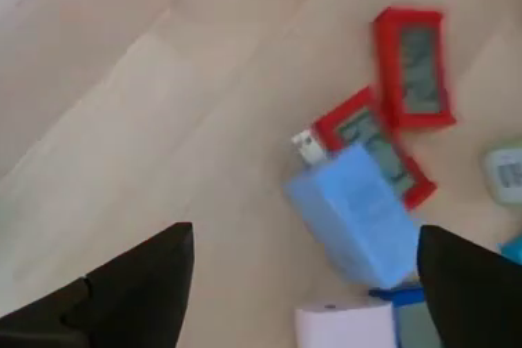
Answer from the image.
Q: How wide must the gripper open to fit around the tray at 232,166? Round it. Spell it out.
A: not in the image
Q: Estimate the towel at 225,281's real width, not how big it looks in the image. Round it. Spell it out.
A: can't see any towel
